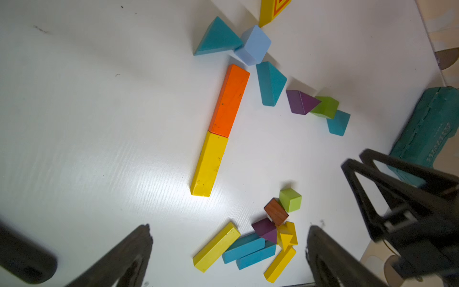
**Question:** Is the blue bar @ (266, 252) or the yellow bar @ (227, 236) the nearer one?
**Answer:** The yellow bar.

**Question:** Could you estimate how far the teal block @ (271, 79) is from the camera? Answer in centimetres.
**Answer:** 21.8 centimetres.

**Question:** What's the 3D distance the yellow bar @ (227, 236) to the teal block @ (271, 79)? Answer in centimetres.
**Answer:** 25.0 centimetres.

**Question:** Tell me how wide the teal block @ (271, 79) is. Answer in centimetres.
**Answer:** 3.8 centimetres.

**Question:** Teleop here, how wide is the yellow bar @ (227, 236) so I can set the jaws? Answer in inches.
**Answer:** 1.2 inches.

